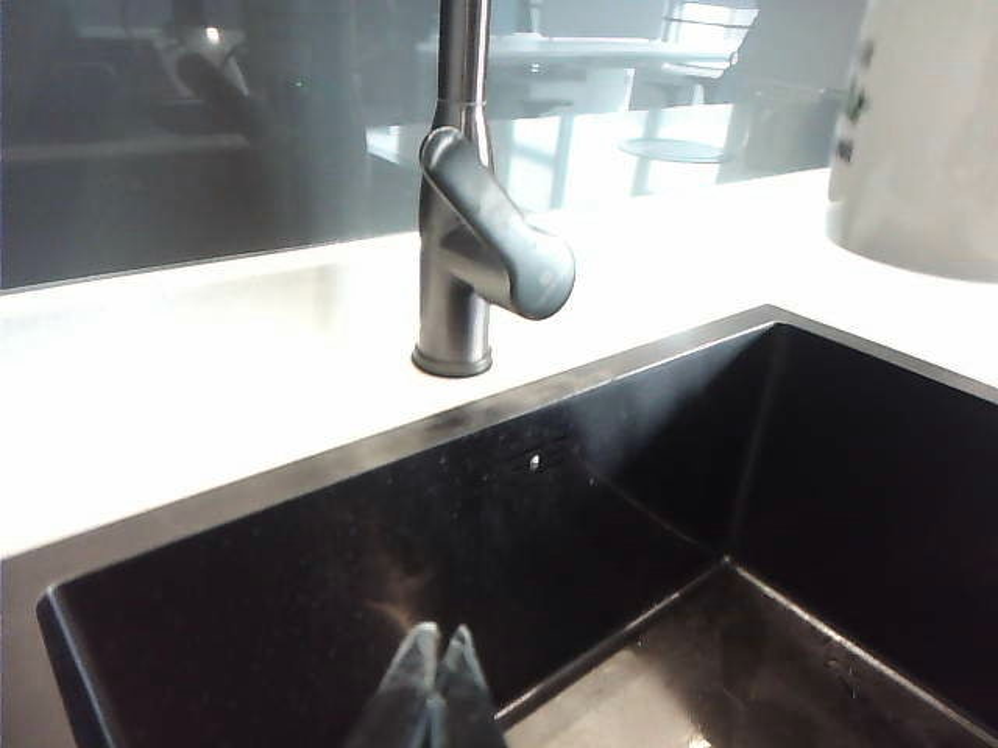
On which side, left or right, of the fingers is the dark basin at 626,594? right
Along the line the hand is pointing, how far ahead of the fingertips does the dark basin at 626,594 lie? around 28.9 cm
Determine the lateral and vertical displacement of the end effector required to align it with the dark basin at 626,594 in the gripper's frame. right: 8.5 cm, then down: 28.7 cm
